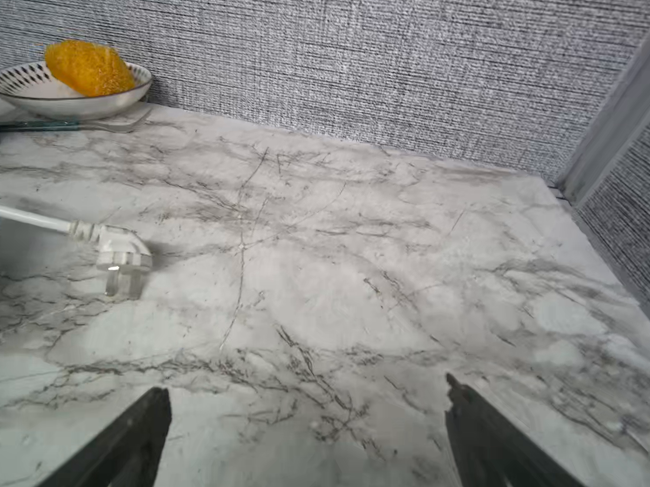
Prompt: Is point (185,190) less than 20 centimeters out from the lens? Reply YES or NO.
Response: NO

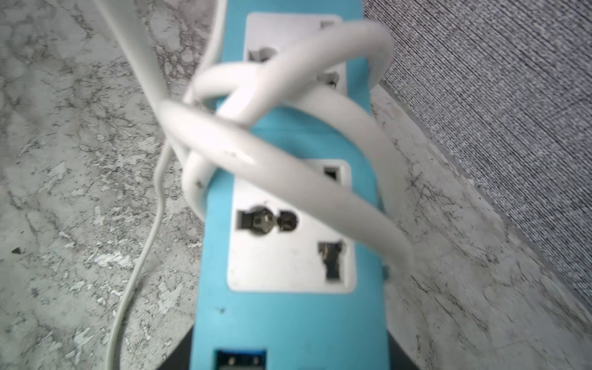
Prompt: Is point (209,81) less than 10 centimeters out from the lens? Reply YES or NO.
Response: YES

